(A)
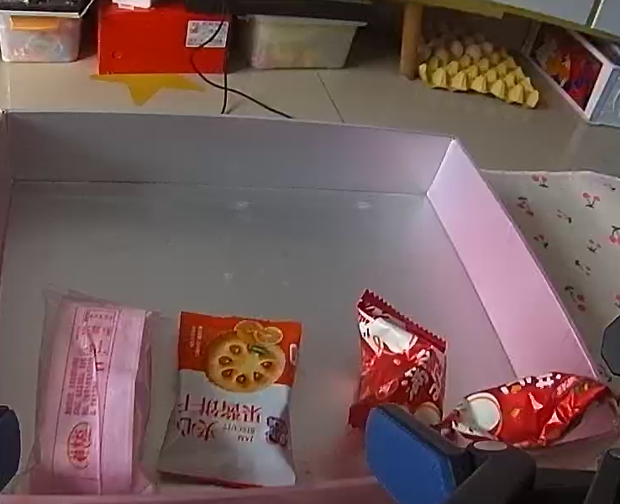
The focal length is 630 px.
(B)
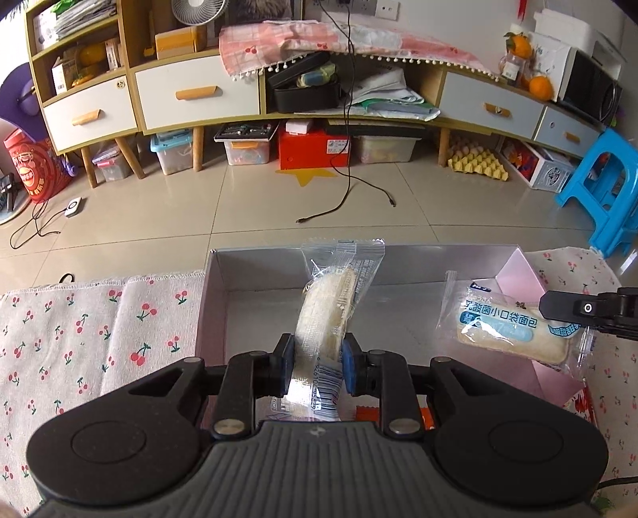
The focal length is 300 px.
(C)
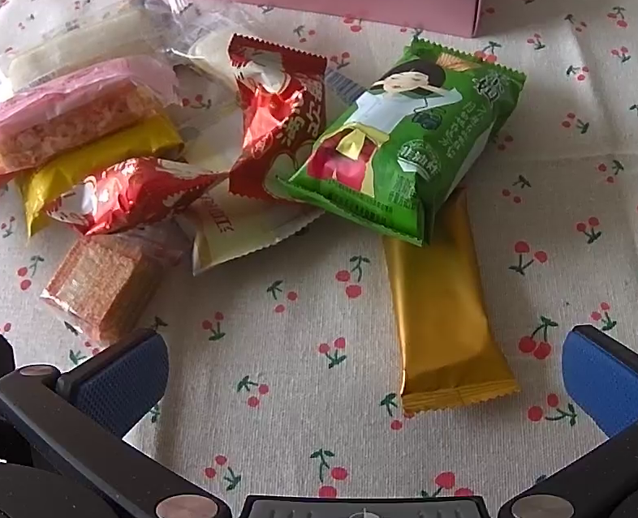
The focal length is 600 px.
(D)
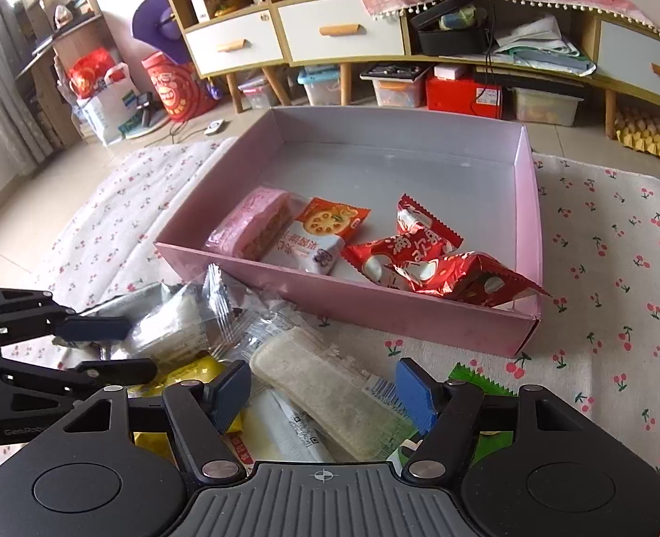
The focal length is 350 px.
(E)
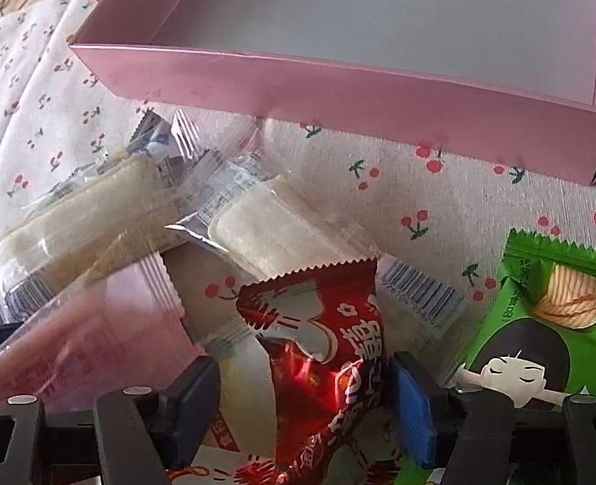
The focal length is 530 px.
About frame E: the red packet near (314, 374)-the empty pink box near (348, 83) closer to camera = The red packet.
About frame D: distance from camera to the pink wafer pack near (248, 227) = 24.3 cm.
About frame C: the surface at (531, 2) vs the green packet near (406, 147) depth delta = 10.4 cm.
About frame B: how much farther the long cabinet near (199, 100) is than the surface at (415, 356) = 50.1 cm.
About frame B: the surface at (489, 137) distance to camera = 114.6 cm.
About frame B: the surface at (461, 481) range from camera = 4.0 cm.
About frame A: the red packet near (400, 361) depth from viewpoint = 24.7 cm.
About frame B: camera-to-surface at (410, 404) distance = 6.8 cm.
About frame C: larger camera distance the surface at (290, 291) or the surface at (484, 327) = The surface at (290, 291).
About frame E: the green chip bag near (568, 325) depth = 12.6 cm.
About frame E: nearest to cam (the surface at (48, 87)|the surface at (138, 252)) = The surface at (138, 252).
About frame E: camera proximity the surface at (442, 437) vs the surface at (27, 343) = The surface at (442, 437).
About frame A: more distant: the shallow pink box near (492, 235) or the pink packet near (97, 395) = The shallow pink box.
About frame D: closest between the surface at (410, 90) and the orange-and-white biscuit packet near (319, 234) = The orange-and-white biscuit packet near (319, 234).
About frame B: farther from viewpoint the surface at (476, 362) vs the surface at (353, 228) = The surface at (353, 228).
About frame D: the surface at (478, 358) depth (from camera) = 18.7 cm.
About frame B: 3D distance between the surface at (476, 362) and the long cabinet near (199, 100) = 87.5 cm.
